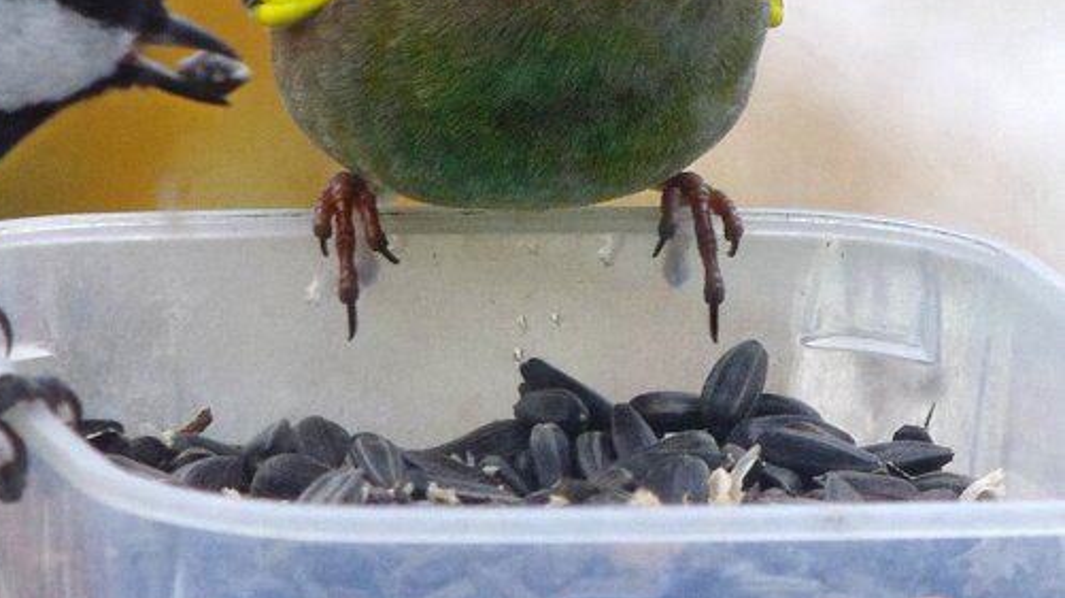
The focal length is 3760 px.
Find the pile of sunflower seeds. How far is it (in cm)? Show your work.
Pixel: (568, 450)
Opposite edges: (103, 450), (995, 475)
Size in pixels = sqrt((995 - 103)**2 + (475 - 450)**2) = 892 px
True size ~ 8.2 cm
Distance = focal length * true size / size in pixels = 3760 * 8.2 / 892 = 34.6 cm
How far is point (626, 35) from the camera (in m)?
0.36
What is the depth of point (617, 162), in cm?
36.4
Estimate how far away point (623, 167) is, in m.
0.36
